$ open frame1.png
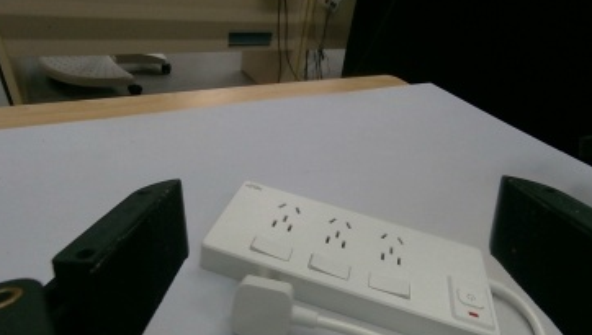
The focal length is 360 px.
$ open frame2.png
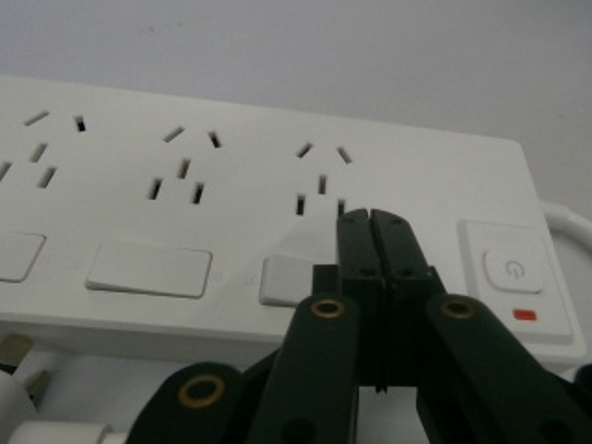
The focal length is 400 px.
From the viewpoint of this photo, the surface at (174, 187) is 125 mm away.
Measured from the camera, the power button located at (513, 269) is 114 mm away.
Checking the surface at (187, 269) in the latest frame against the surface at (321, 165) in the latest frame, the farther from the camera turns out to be the surface at (321, 165) in the latest frame.
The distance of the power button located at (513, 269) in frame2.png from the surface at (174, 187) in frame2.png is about 104 mm.
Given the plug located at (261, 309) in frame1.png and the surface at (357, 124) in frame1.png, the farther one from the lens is the surface at (357, 124) in frame1.png.
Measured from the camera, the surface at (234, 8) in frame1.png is 1463 mm away.
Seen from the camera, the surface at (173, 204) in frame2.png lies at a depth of 121 mm.
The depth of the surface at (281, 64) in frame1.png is 1725 mm.
